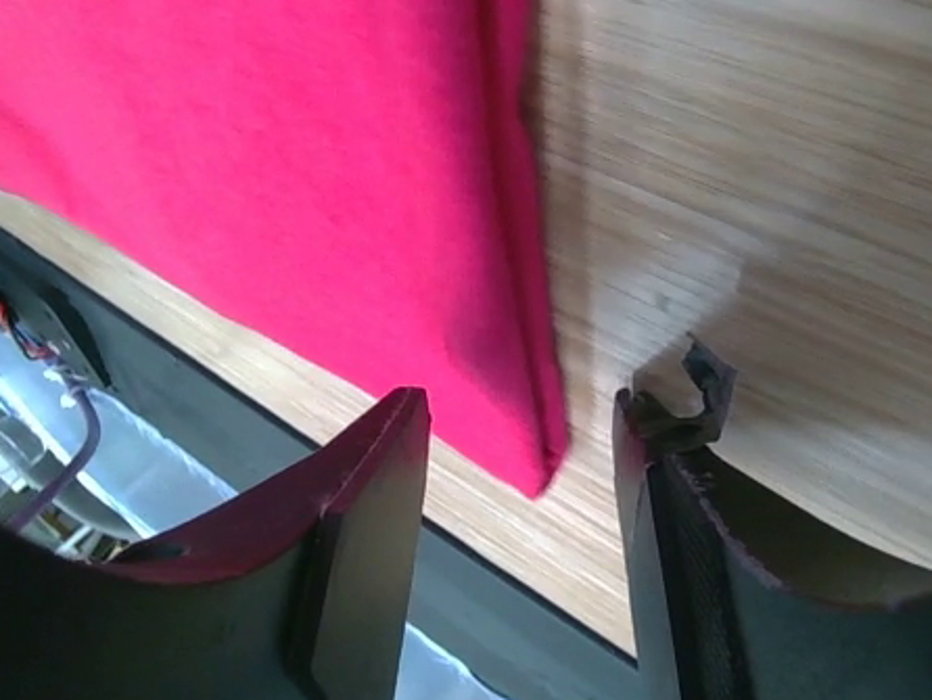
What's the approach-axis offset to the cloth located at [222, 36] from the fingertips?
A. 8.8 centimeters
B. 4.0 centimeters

B

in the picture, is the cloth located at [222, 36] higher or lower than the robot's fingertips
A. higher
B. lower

A

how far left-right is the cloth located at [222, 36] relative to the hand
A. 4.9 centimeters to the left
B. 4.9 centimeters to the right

A

